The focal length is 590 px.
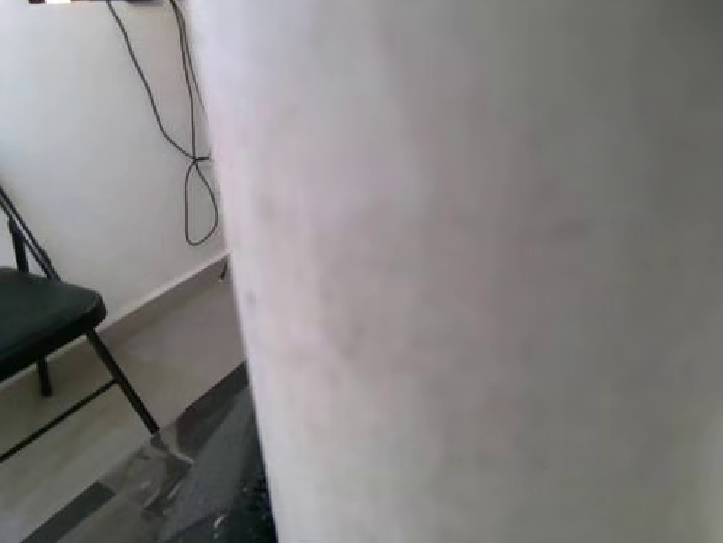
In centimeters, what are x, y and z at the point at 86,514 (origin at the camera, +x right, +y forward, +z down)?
(-15.2, 33.8, 13.4)

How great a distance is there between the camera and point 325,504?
6.5 centimetres

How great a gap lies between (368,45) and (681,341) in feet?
0.120

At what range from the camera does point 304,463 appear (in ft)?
0.213

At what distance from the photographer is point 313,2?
4.6cm

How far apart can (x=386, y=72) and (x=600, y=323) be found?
2.8cm

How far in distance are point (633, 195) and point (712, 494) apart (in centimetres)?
3.4

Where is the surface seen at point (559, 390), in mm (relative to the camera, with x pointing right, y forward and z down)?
(18, 53, 11)

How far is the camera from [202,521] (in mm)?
69

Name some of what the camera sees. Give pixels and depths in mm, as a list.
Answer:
- leg (512,246): 49 mm

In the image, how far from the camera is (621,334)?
0.050m

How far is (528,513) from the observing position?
0.058 metres

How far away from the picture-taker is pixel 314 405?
61 mm

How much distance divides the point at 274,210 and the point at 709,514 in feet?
0.177

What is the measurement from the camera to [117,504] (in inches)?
13.52
